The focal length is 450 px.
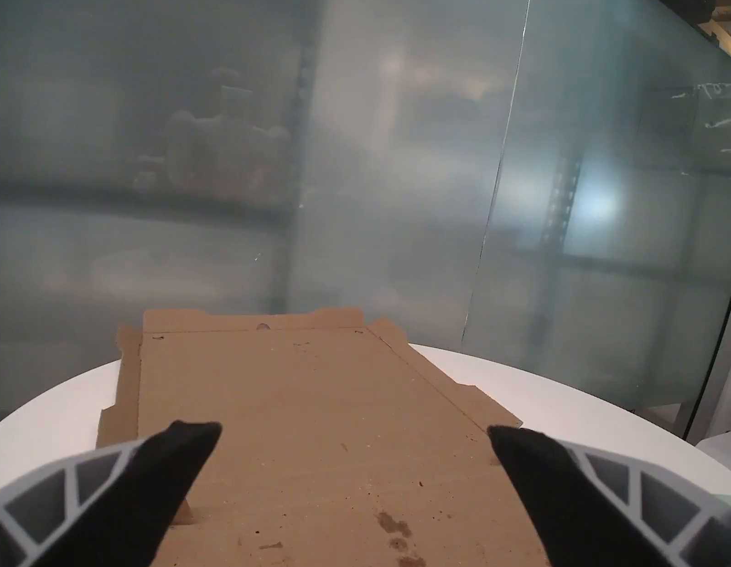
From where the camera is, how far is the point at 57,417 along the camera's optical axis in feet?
1.398

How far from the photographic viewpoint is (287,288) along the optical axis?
3.000 ft

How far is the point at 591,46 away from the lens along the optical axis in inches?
40.93

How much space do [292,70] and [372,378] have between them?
580mm

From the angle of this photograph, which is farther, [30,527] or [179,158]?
[179,158]

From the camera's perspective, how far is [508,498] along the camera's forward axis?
419 millimetres

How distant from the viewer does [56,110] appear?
675 mm

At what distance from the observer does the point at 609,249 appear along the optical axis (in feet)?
3.998

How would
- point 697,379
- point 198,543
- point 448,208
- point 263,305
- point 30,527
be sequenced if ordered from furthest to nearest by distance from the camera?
point 697,379 → point 448,208 → point 263,305 → point 198,543 → point 30,527

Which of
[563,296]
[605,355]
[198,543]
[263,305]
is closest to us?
[198,543]

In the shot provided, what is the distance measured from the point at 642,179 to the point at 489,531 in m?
1.197

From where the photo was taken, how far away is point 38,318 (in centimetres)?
73.6

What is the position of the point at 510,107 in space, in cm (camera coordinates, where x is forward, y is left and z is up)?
(99.5, -32.6, 39.7)

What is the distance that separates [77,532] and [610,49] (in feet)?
4.458

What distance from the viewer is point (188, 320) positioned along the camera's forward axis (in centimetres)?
75.2

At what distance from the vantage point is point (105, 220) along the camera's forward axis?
29.52 inches

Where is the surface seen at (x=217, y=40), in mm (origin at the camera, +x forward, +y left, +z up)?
(755, 258, 430)

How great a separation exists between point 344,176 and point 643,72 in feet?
2.940

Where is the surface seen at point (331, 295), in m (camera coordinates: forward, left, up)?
(0.953, 0.072, -0.023)

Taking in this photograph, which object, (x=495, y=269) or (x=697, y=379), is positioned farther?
(x=697, y=379)

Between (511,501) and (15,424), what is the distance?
1.669 feet

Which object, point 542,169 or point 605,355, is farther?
point 605,355

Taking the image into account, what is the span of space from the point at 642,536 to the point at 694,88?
163.9 centimetres
